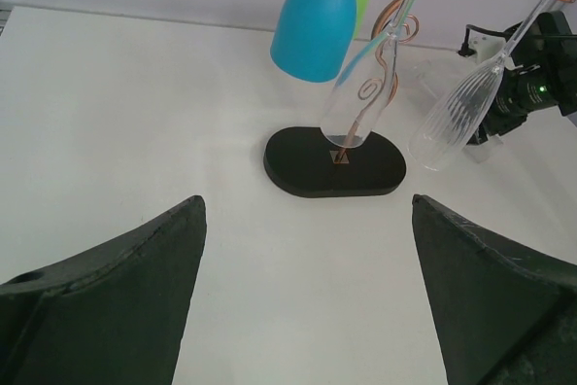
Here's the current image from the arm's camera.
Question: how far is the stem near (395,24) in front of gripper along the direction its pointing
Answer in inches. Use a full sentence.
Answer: Depth-wise, along the approach, the stem near (395,24) lies in front of the fingers by 8.2 inches.

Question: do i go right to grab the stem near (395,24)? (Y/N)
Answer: Y

